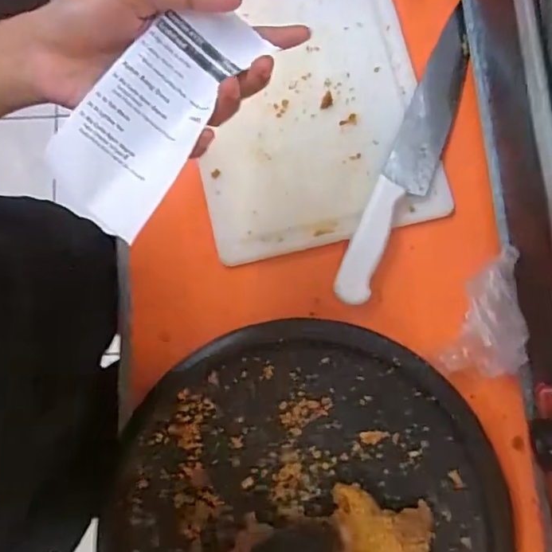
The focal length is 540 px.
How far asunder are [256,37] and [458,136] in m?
0.318

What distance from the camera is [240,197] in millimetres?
544

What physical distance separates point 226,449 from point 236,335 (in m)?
0.100

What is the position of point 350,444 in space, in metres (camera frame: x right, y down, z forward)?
(0.065, 0.147, 0.511)

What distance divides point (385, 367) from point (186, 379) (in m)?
0.179

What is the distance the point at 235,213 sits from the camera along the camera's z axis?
545 mm

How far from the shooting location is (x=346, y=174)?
0.546m

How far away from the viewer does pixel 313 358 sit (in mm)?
508

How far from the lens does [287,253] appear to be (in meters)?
0.551

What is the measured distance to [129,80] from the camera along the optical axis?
29.4cm

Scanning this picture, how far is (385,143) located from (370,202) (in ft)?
0.225

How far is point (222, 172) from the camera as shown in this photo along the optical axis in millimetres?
547

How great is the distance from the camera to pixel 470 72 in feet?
1.827

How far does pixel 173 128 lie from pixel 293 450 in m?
0.324

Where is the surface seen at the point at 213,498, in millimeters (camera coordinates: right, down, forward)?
(-56, 191, 506)

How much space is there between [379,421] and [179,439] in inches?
7.02

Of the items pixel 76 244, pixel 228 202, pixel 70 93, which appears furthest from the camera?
pixel 228 202

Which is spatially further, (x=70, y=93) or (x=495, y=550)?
(x=495, y=550)

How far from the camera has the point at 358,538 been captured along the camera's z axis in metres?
0.480

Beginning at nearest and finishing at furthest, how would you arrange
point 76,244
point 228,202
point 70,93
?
1. point 70,93
2. point 76,244
3. point 228,202

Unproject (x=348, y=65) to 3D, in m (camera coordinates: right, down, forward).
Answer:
(0.077, -0.225, 0.551)
